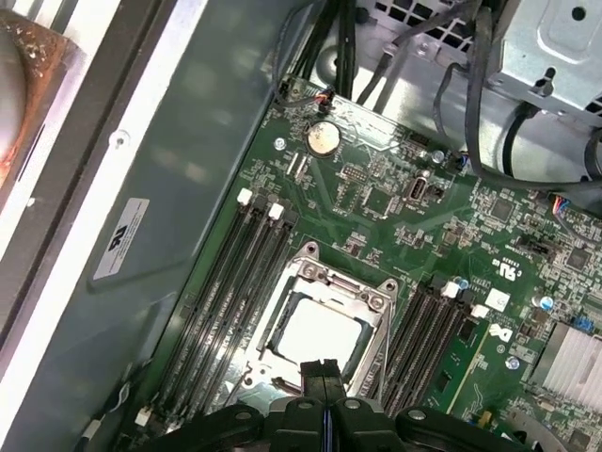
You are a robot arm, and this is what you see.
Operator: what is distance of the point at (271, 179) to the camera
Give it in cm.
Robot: 23.8 cm
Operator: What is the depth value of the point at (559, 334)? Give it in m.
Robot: 0.231 m
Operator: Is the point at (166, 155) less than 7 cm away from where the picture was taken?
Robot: no
